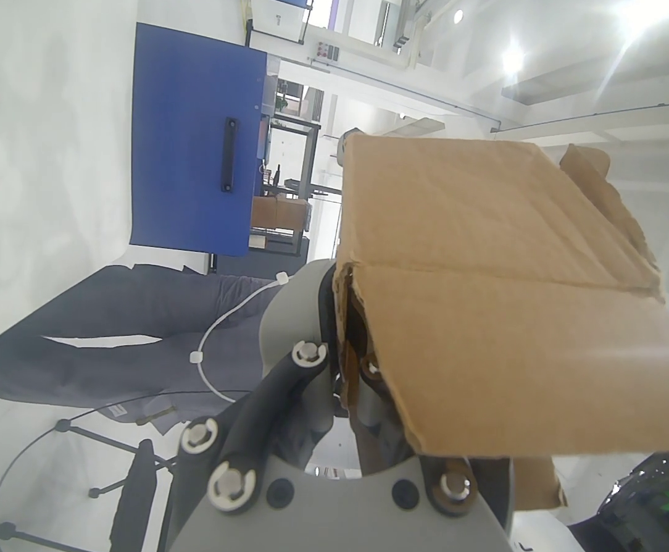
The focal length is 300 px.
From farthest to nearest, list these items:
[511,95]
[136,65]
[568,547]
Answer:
[511,95], [136,65], [568,547]

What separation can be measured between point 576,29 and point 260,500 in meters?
6.676

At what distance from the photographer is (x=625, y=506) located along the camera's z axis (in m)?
0.348

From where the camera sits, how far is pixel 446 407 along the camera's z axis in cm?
6.1

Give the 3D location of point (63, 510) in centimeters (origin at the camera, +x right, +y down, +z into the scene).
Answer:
(-135.1, 115.7, 133.0)

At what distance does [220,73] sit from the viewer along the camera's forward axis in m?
0.562

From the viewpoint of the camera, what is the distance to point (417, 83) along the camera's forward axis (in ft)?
20.246

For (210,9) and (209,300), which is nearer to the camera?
(209,300)

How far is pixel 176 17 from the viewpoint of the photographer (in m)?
2.355

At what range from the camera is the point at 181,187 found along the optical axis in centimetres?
58.7

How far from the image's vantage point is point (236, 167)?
0.606 meters

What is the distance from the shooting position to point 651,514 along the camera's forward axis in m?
0.322

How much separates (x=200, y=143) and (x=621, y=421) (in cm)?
67.3

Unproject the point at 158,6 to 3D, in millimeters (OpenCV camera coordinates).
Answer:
(-1213, -1856, 1996)

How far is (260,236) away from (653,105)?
6.227 meters

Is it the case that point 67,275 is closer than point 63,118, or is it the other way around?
point 63,118

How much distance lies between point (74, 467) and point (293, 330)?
2.143 m

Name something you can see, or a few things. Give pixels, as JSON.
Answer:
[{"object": "carton", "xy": [488, 241]}]
